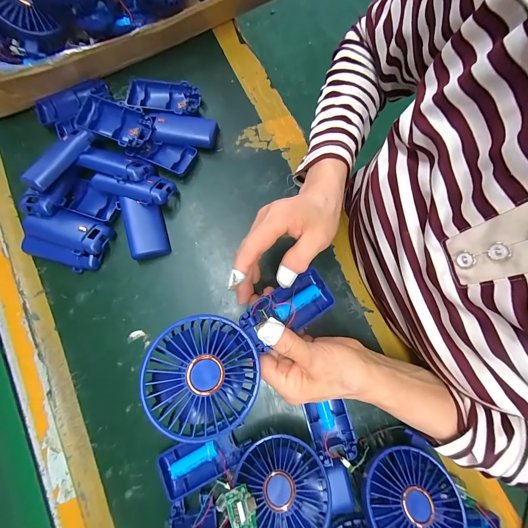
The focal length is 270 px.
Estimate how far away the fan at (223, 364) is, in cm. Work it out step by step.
Edge pixels: (141, 399), (334, 303)
Real size ≈ 18.6 cm
Size in pixels = √((334 - 141)² + (399 - 303)²) = 216 px
Depth = focal length × real size / size in pixels = 270 × 18.6 / 216 = 23.2 cm
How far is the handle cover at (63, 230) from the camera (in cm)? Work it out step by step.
Edge pixels: (26, 216), (107, 242)
Real size ≈ 10.1 cm
Size in pixels = √((107 - 26)² + (242 - 216)²) = 85 px
Depth = focal length × real size / size in pixels = 270 × 10.1 / 85 = 32.1 cm
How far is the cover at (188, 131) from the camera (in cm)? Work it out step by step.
Edge pixels: (153, 126), (217, 135)
Real size ≈ 8.4 cm
Size in pixels = √((217 - 153)² + (135 - 126)²) = 65 px
Depth = focal length × real size / size in pixels = 270 × 8.4 / 65 = 34.9 cm
